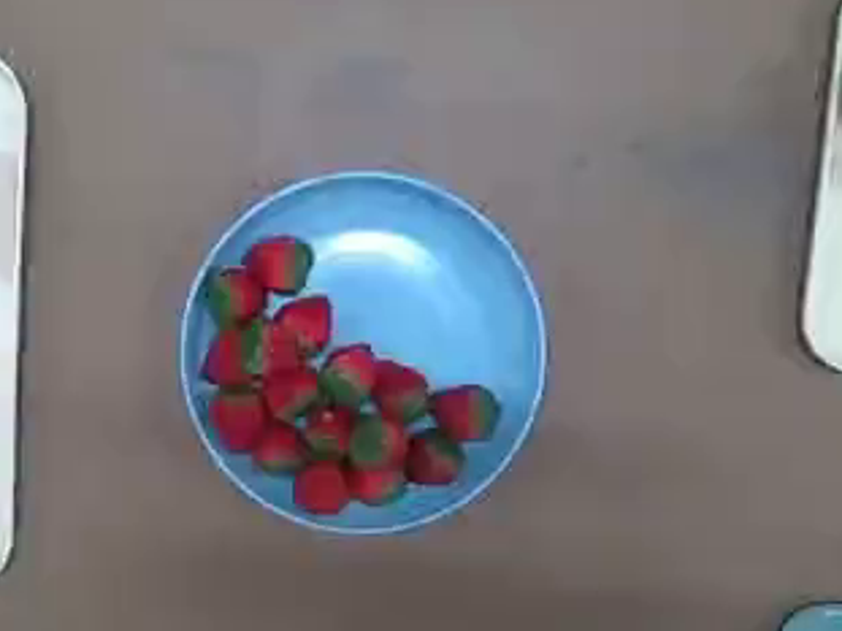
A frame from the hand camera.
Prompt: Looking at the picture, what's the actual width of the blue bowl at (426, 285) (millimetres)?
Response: 198 millimetres wide.

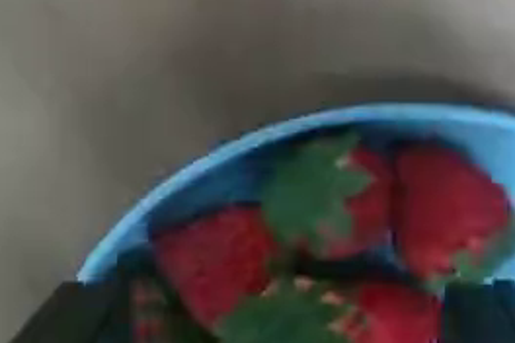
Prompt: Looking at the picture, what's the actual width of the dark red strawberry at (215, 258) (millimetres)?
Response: 27 millimetres wide.

